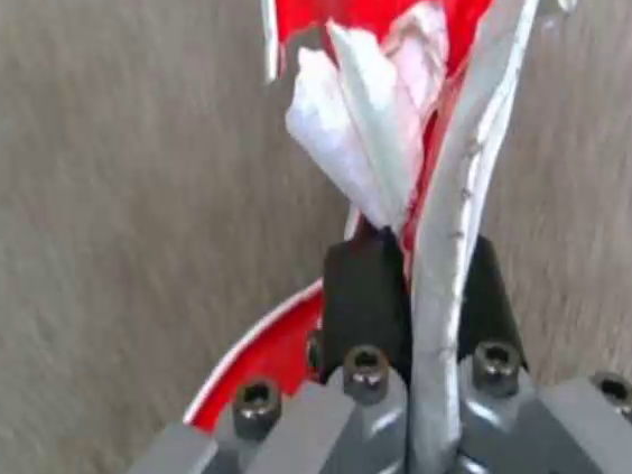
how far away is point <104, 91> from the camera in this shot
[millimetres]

It's 164 millimetres away.

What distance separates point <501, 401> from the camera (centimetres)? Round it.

That's 9 centimetres.

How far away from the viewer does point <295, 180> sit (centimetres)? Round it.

It's 17 centimetres away.

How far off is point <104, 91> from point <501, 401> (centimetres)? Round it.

~13 centimetres

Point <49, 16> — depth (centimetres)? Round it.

Estimated at 16 centimetres.

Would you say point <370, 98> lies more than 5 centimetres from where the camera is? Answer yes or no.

yes

